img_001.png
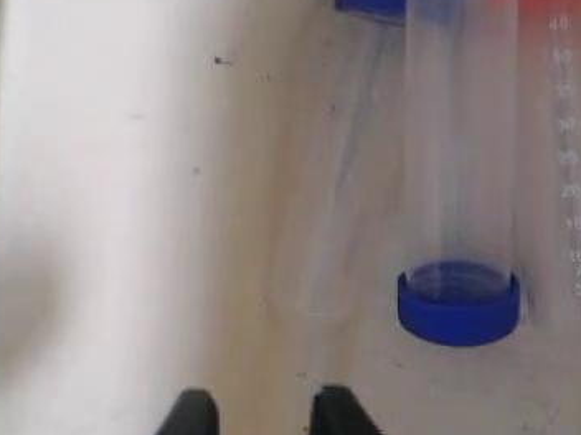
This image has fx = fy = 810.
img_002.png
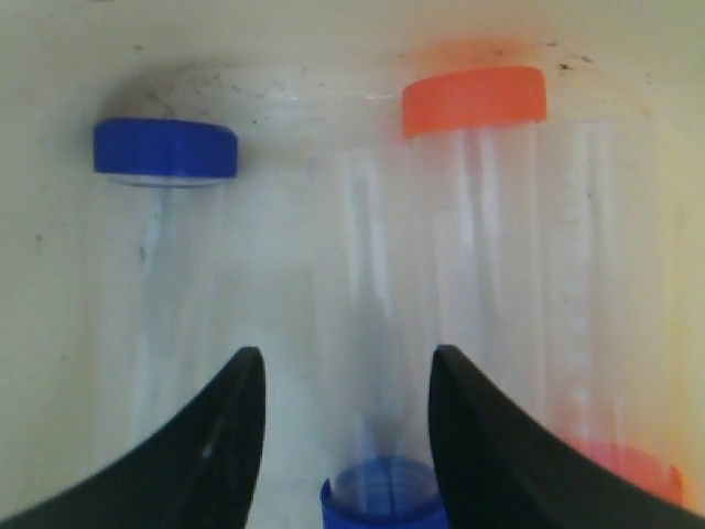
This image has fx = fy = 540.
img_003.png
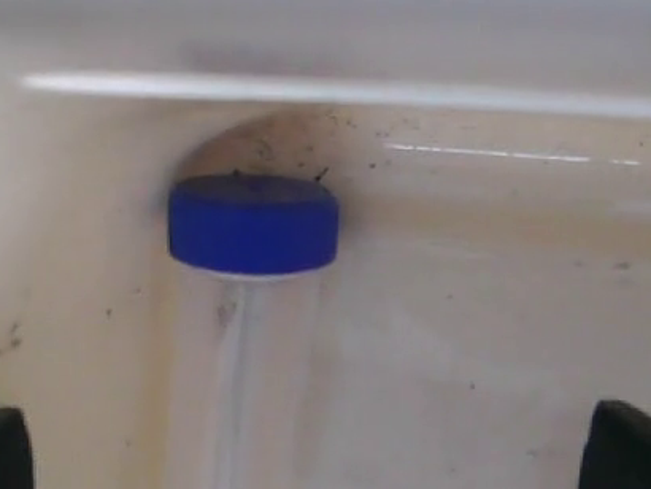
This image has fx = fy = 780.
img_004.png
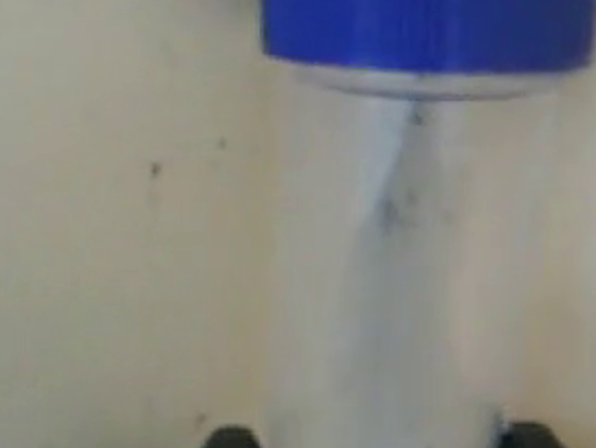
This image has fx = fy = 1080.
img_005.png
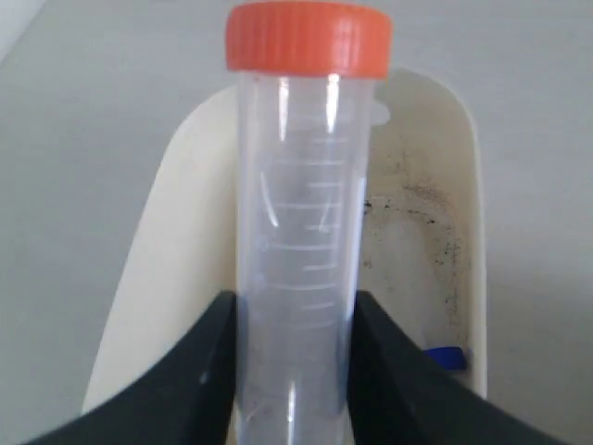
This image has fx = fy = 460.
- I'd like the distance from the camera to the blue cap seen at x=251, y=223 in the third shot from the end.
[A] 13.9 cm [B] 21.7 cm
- [A]
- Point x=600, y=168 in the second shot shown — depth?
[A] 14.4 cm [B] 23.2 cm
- [A]
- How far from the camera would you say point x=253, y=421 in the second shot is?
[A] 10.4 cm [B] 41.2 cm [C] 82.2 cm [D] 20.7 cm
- [A]
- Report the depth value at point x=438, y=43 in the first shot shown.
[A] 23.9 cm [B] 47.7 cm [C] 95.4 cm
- [A]
